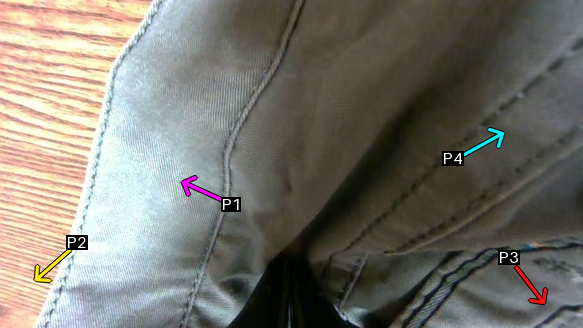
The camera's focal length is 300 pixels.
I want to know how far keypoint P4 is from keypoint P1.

9.2 cm

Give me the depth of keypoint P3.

8.8 cm

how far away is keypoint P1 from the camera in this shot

9.5 cm

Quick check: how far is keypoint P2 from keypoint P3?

19.9 cm

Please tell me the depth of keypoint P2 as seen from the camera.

13.4 cm

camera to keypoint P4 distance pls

7.6 cm

